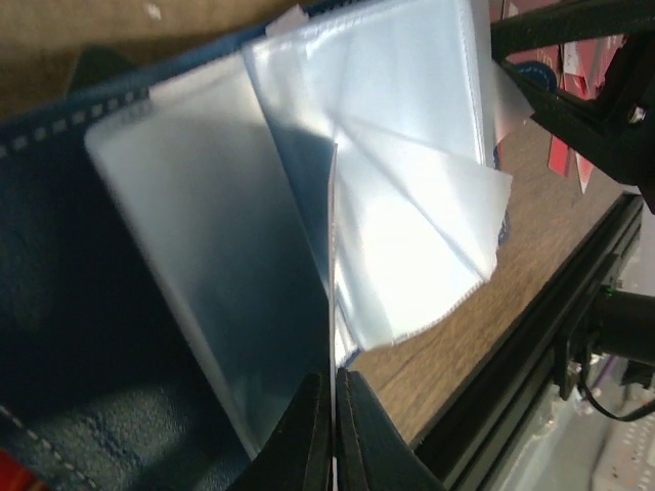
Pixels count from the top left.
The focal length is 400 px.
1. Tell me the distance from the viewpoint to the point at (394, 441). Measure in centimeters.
6.1
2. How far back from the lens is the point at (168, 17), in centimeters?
8.2
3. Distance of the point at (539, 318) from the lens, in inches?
12.2
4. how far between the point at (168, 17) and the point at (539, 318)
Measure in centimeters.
31.8
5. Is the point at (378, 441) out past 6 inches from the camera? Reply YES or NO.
NO
